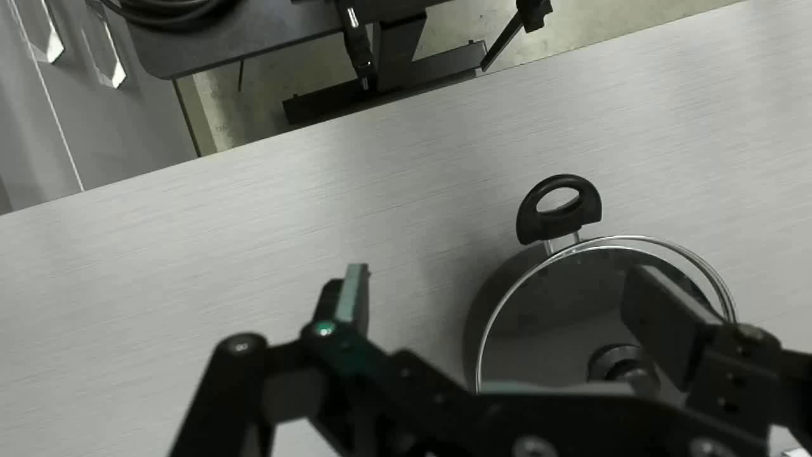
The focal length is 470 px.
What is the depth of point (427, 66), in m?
1.324
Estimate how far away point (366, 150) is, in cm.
52.6
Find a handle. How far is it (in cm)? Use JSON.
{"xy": [556, 223], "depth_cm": 43.1}
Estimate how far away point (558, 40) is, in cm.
150.8
